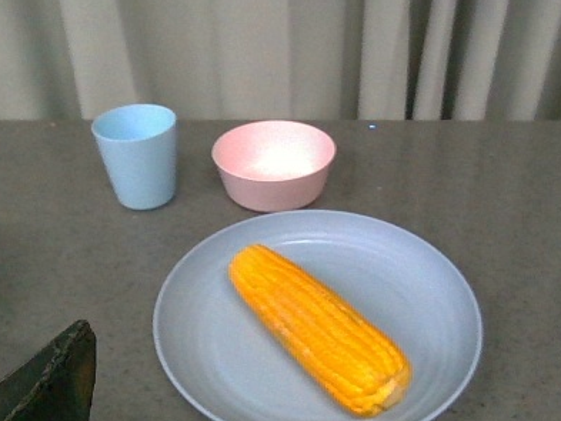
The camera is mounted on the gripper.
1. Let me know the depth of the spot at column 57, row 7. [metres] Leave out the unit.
0.652
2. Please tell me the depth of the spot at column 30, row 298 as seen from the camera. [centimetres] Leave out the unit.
44.5
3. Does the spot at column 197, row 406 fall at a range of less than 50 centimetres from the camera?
Yes.
